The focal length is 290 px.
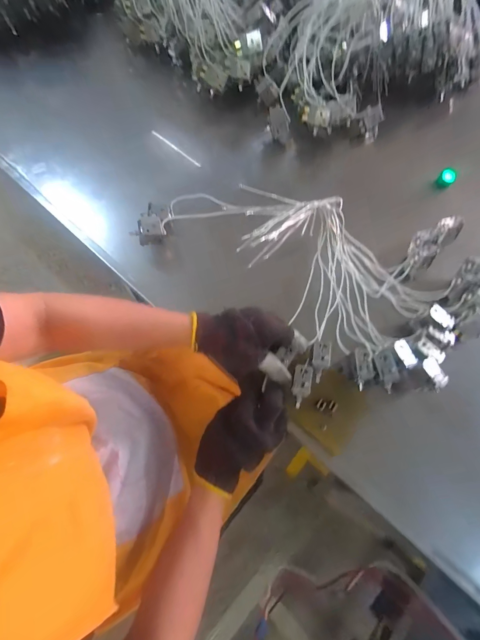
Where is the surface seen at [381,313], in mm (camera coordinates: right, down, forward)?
(251, -12, 514)

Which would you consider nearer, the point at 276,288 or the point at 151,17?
the point at 276,288

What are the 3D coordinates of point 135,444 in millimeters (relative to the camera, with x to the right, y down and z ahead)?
(-132, 157, 364)

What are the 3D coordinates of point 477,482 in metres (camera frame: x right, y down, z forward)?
(0.437, 0.299, 0.532)

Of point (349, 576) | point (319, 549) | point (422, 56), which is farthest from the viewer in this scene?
point (319, 549)

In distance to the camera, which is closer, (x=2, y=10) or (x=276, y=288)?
(x=276, y=288)

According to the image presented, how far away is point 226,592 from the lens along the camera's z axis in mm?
934

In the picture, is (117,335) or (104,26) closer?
(117,335)

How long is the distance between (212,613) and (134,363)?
3.041 ft

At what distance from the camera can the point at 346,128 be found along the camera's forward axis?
0.678 meters

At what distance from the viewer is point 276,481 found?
1177mm

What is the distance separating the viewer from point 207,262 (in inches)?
22.08

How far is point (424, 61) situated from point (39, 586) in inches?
39.82

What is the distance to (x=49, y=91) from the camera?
2.684ft

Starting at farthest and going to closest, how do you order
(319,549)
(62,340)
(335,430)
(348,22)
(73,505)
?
(319,549), (348,22), (335,430), (62,340), (73,505)

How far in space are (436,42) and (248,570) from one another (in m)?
1.516

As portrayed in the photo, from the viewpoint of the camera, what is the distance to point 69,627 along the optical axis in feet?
0.611

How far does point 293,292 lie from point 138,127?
0.769m

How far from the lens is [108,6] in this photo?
29.15 inches

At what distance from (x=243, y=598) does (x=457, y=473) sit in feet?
2.568

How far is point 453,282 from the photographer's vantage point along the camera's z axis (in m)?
0.492

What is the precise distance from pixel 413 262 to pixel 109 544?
1.846 feet

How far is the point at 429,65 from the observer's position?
641 millimetres
